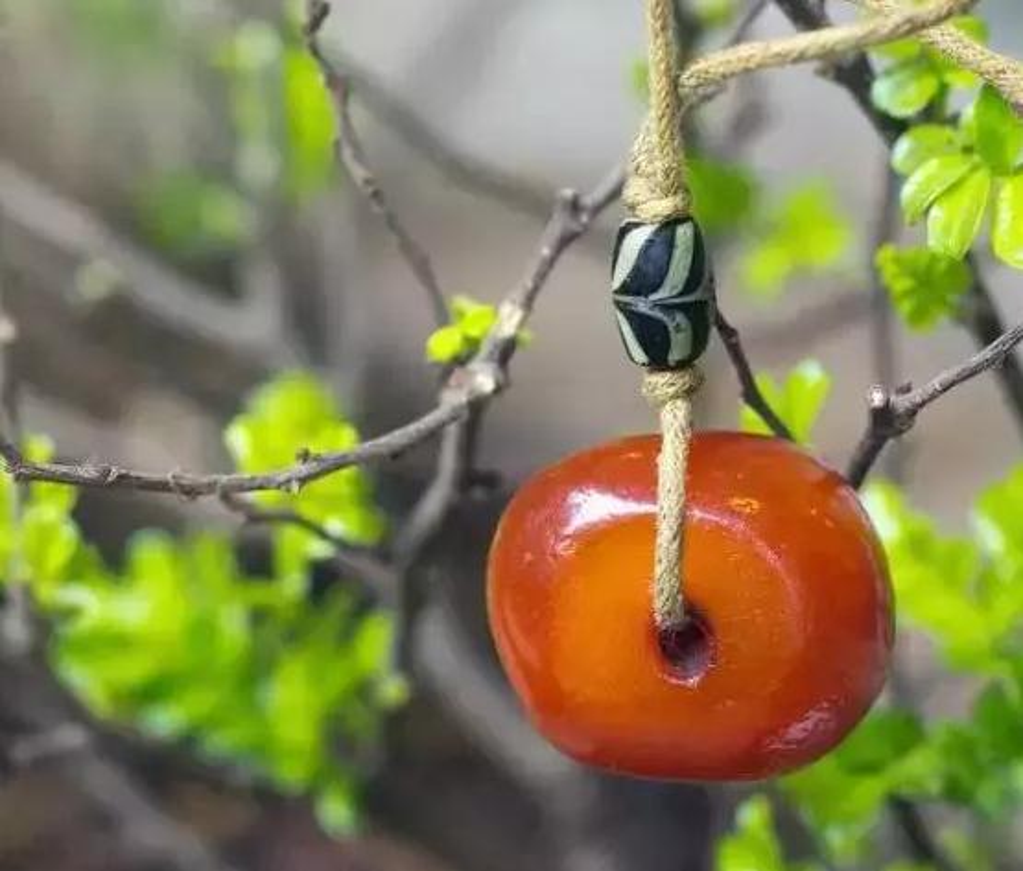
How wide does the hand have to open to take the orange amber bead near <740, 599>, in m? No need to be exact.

0.03 metres

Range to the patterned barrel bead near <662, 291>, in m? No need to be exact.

0.16 metres

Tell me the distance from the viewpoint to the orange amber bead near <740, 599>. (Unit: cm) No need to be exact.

16 centimetres

